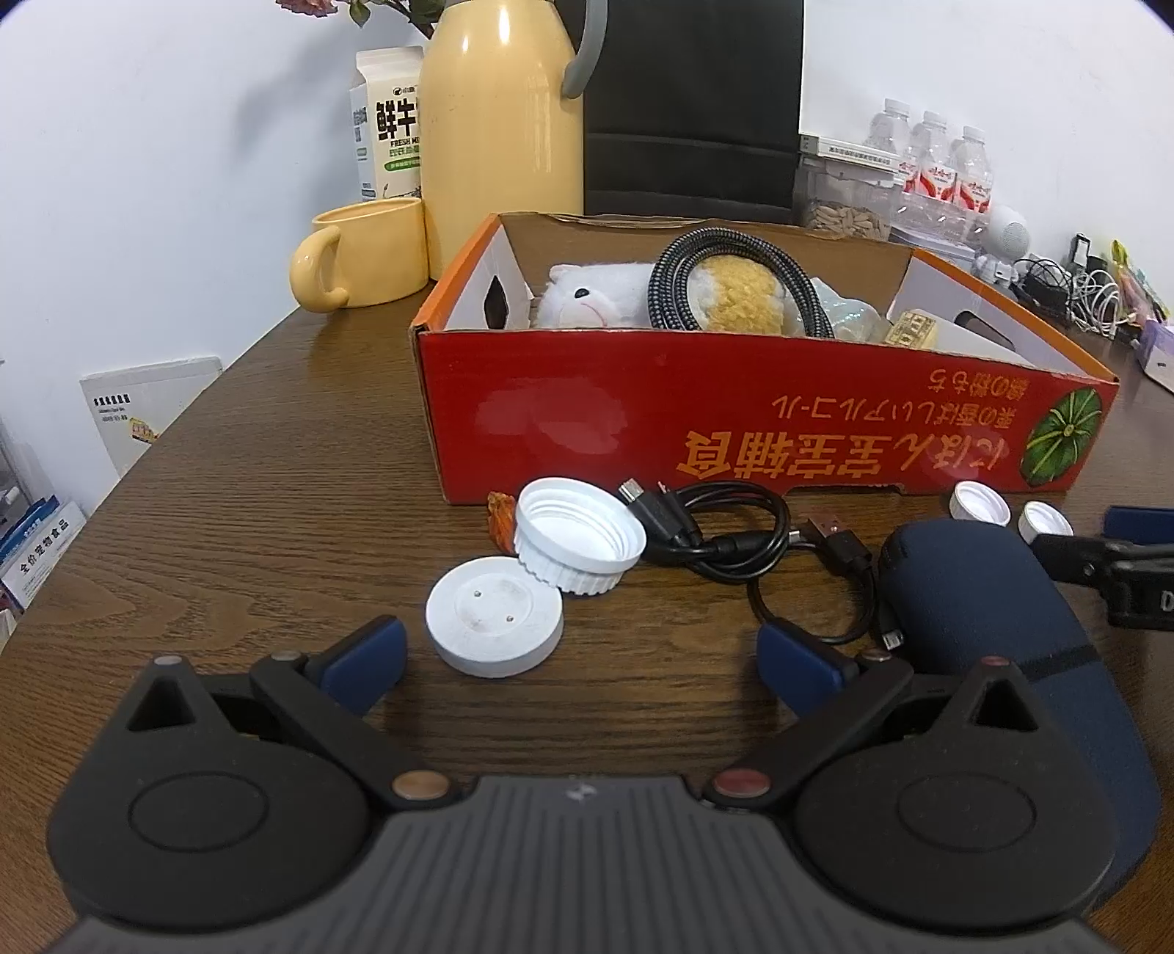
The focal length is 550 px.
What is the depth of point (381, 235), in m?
0.372
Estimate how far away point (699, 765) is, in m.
0.125
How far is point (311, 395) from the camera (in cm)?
28.4
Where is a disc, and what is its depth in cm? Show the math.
Location: (496, 615)
Edge pixels: (425, 617), (561, 617)
Apparent size = 561 - 425 = 136 px
True size ≈ 4.0 cm
Depth = focal length * true size / apparent size = 550 * 4.0 / 136 = 16.2 cm
